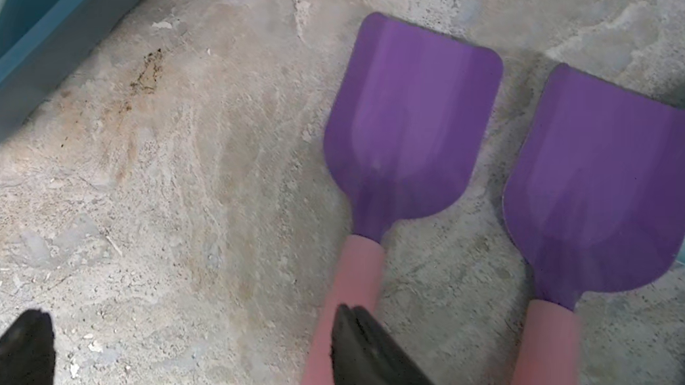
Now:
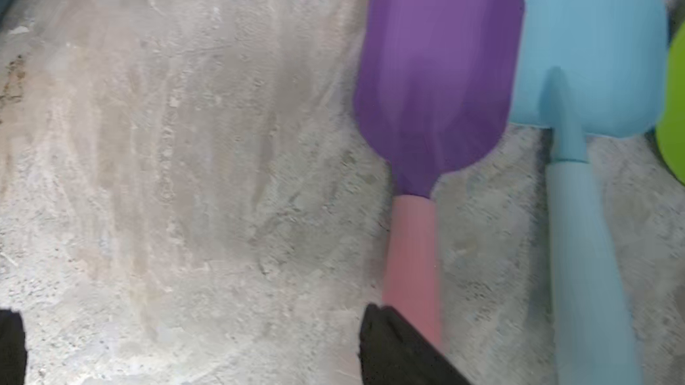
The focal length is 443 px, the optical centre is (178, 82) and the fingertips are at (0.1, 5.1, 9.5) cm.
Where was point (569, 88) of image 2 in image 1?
out of view
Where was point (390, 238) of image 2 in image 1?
[521, 342]
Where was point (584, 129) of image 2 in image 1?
out of view
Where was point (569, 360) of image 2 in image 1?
out of view
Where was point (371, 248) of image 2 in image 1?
[494, 346]
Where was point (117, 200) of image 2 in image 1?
[233, 218]
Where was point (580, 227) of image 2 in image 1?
out of view
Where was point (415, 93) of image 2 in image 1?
[569, 198]
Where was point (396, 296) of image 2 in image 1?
out of view
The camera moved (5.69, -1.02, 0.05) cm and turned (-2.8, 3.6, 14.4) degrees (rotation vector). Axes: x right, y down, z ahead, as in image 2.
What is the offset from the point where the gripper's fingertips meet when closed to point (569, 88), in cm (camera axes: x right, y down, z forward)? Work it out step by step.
In image 1: out of view, so can't triangulate
Depth: about 20.9 cm
Right of the camera = (x - centre x) * depth / focal length = (569 - 178) * 20.9 / 443 = 18.4 cm
Down from the camera = (y - centre y) * depth / focal length = (88 - 82) * 20.9 / 443 = 0.3 cm
Offset = (right, down, depth) - fingertips = (18.4, 0.3, 20.9) - (0.1, 5.1, 9.5) = (18.3, -4.8, 11.4) cm
Between the fingers? no
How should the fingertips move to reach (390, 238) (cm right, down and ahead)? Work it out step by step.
In image 1: (521, 342)
Lens distortion: small
With the camera's turn undone = (521, 342) rotated by (2.8, -3.6, -14.4) degrees = (519, 220)
Shift in x = 519 - 390 = 129 px
Pixels from centre = 519 - 178 = 341 px
Depth = (focal length * move right - pixels from centre * move ahead) / shift = (443 * 5.69 - 341 * 0.05) / 129 = (2520.67 - 17.05) / 129 = 2503.62 / 129 = 19.4 cm
Right of the camera: about 9.3 cm
Down from the camera: about 6.4 cm
Offset = (right, down, depth) - fingertips = (9.3, 6.4, 19.4) - (0.1, 5.1, 9.5) = (9.2, 1.3, 9.9) cm
Between the fingers? no
